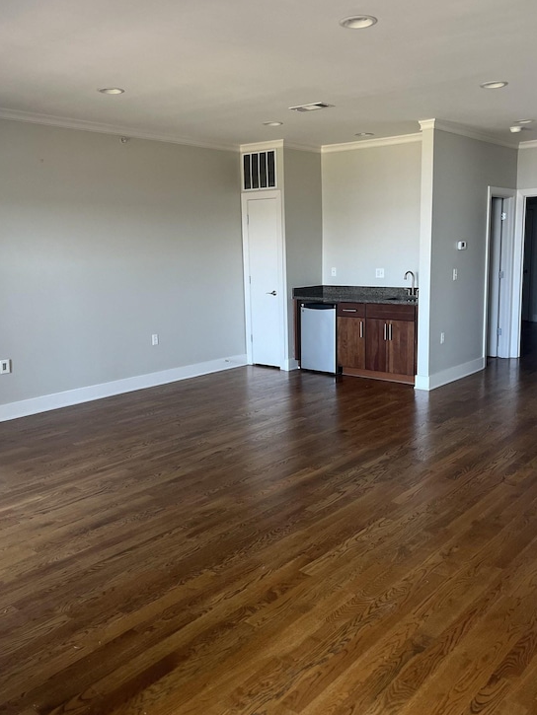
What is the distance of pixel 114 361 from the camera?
21.0ft

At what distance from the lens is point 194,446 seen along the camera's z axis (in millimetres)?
4804

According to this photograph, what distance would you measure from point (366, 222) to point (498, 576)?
5.21 metres

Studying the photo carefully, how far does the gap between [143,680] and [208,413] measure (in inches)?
138

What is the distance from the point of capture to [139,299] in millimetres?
6545

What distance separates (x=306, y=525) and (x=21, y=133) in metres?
4.18

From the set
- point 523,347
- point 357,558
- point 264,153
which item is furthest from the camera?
point 523,347

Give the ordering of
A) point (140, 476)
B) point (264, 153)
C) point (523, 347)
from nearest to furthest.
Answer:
1. point (140, 476)
2. point (264, 153)
3. point (523, 347)

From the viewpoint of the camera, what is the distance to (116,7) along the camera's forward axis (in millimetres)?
2936

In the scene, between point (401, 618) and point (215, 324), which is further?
point (215, 324)

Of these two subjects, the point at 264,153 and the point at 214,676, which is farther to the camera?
the point at 264,153

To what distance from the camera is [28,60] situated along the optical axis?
379 centimetres

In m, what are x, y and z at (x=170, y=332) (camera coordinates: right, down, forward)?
(-1.08, -0.27, 6.91)

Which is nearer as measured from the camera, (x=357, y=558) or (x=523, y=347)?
(x=357, y=558)

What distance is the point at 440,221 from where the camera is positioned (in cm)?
622

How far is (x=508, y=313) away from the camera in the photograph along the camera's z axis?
7.82 meters

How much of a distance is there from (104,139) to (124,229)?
2.84 ft

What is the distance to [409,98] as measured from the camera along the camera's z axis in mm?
4924

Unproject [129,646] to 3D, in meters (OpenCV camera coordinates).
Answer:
(-0.54, 1.12, 2.46)

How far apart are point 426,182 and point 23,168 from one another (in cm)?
370

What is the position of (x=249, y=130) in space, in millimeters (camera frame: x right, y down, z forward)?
(-194, -2303, 6344)

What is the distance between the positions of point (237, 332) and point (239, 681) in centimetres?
570

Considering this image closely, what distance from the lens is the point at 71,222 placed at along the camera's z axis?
587cm
